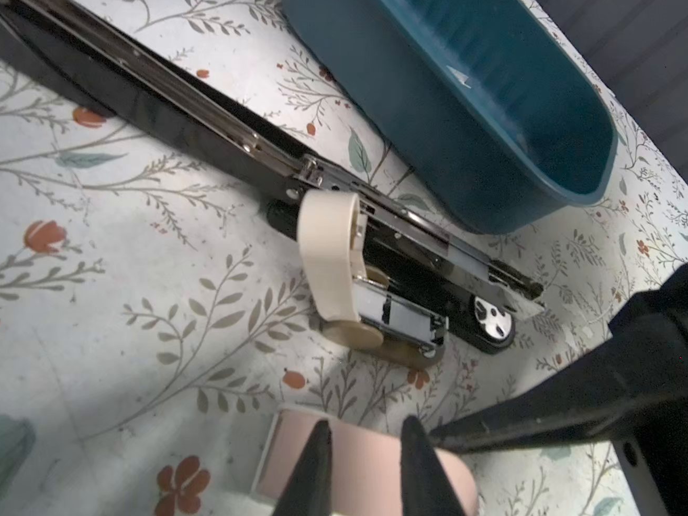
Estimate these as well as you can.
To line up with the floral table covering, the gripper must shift left.
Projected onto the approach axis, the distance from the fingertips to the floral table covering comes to 0.030 m.
